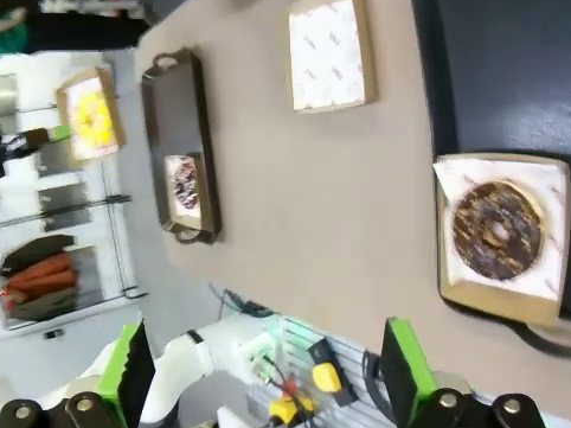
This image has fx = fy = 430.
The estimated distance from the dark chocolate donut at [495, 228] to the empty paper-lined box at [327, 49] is 0.307m.
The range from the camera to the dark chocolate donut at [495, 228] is 0.359m.
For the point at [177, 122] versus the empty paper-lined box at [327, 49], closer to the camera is the empty paper-lined box at [327, 49].
